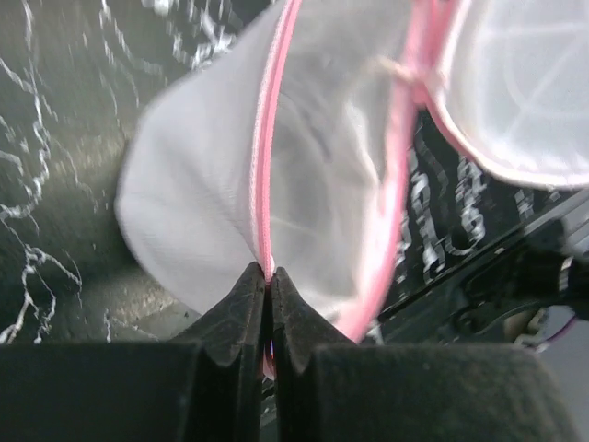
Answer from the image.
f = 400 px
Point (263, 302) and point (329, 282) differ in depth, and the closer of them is point (263, 302).
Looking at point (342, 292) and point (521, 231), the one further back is point (521, 231).
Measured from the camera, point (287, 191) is 21.9cm away.
